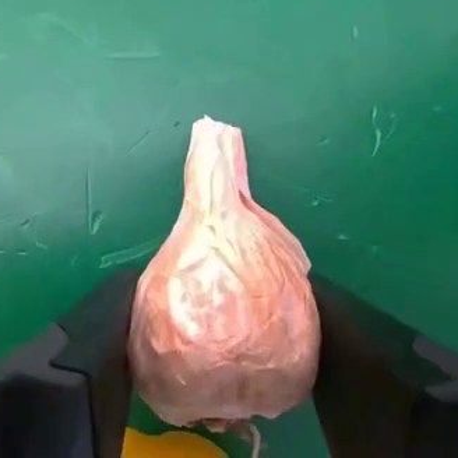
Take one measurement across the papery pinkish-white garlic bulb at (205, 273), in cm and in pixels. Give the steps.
Actual span ≈ 3.4 cm
Opposite edges: (146, 268), (310, 284)
Apparent span = √((310 − 146)² + (284 − 268)²) = 165 px
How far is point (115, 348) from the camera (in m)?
0.070
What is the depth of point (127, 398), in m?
0.085
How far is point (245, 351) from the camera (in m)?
0.081
